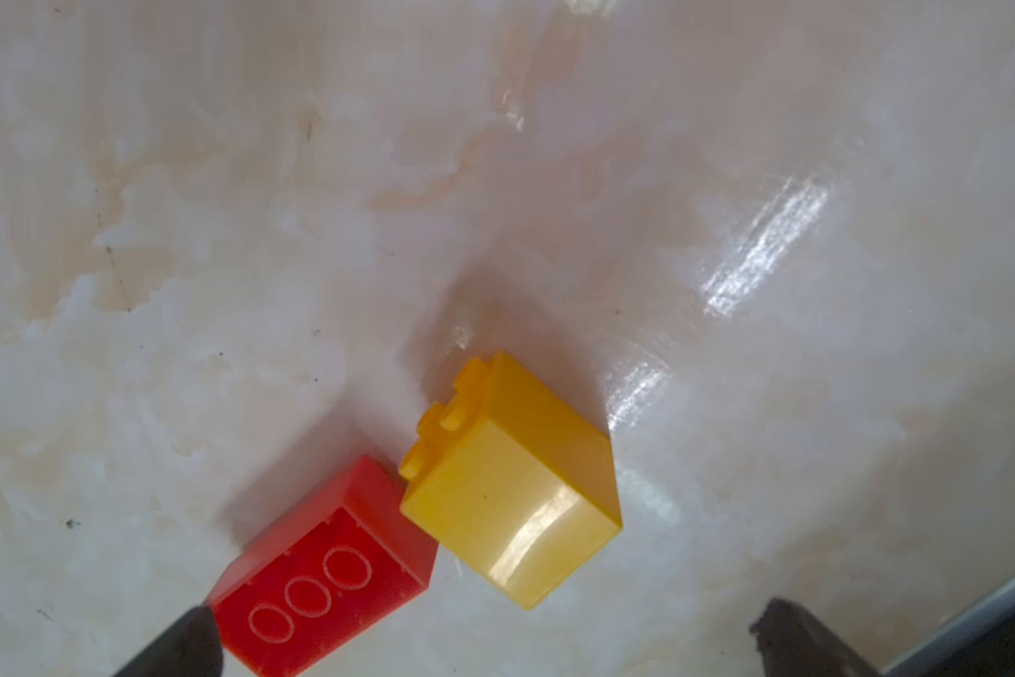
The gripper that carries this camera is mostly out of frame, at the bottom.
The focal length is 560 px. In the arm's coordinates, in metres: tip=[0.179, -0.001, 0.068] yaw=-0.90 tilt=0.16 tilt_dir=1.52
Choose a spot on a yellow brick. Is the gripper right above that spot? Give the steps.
Yellow brick: pixel (512, 479)
Going straight down, the gripper lands at: (504, 527)
Error right in the picture ≈ 0.002 m
Error up in the picture ≈ 0.012 m
Picture right, in the arm's axes = (cos(yaw), sin(yaw)) = (cos(-0.90), sin(-0.90)) = (0.622, -0.783)
Picture up, in the arm's axes = (-sin(yaw), cos(yaw)) = (0.783, 0.622)
Move = error right · picture right + error up · picture up = 0.002 · (0.622, -0.783) + 0.012 · (0.783, 0.622) = (0.011, 0.006) m
New position = tip + move = (0.179, -0.001) + (0.011, 0.006) = (0.190, 0.005) m
Length of the move = √(0.011² + 0.006²) = 0.013 m
Lined up (within 0.02 m)? 0.013 < 0.02, so yes
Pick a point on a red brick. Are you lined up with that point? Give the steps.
Red brick: pixel (325, 584)
Going straight down, the gripper lands at: (504, 527)
Error right in the picture ≈ -0.048 m
Error up in the picture ≈ -0.031 m
Picture right, in the arm's axes = (cos(yaw), sin(yaw)) = (cos(-0.90), sin(-0.90)) = (0.622, -0.783)
Picture up, in the arm's axes = (-sin(yaw), cos(yaw)) = (0.783, 0.622)
Move = error right · picture right + error up · picture up = -0.048 · (0.622, -0.783) + (-0.031) · (0.783, 0.622) = (-0.054, 0.018) m
New position = tip + move = (0.179, -0.001) + (-0.054, 0.018) = (0.125, 0.017) m
Length of the move = √((-0.054)² + 0.018²) = 0.057 m
Lined up (within 0.02 m)? 0.057 ≥ 0.02, so no
